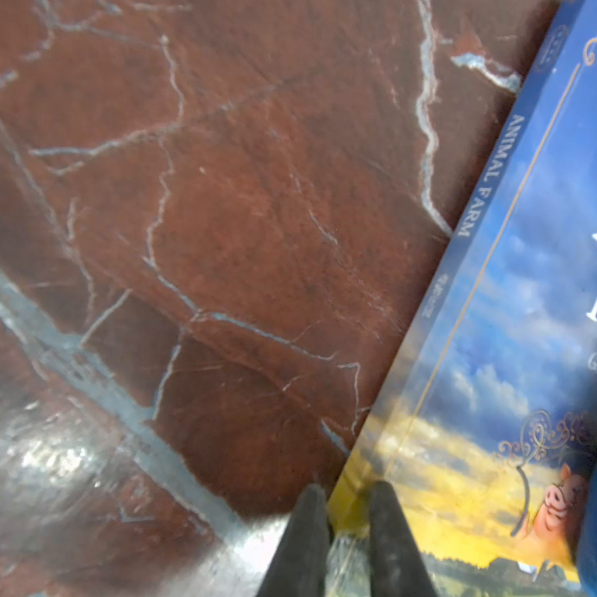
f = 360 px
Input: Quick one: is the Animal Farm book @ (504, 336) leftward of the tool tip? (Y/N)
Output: N
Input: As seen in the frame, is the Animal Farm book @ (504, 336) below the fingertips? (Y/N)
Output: N.
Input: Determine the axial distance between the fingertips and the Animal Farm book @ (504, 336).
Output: Only counting the approach direction, the Animal Farm book @ (504, 336) is forward of the fingertip plane by 0.025 m.
